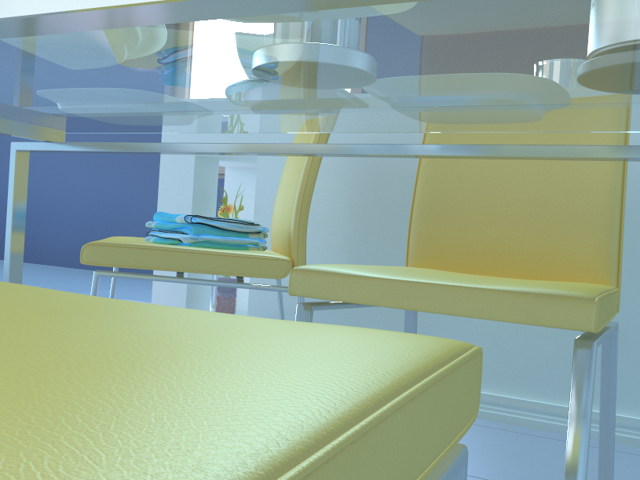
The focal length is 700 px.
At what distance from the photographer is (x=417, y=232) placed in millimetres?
1250

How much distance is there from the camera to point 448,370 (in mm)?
302

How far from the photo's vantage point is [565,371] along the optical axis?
1604 millimetres

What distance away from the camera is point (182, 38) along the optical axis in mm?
559

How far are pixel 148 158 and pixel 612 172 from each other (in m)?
4.18

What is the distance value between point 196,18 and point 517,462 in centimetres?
124

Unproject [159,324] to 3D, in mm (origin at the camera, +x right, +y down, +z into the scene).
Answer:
(-83, 44, 361)

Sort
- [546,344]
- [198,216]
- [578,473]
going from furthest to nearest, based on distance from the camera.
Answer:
[546,344]
[198,216]
[578,473]

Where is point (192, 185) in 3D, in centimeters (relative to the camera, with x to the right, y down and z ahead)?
(-38, -16, 206)

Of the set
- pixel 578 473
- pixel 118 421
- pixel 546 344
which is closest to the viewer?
pixel 118 421

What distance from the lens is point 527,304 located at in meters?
0.78

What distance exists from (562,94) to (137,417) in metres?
0.60

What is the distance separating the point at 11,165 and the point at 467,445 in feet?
3.48

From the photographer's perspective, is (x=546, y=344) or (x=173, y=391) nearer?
(x=173, y=391)

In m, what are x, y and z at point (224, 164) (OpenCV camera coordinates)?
(-0.32, -0.25, 2.33)

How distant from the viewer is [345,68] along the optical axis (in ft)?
2.06

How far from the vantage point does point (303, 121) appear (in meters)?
0.96

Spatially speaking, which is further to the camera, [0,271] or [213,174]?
[0,271]

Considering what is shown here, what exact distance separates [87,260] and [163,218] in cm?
22

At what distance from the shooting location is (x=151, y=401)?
21 cm

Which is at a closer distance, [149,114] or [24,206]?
[149,114]

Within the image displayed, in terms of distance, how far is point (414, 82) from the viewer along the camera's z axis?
2.19 ft

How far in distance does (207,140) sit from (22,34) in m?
1.64
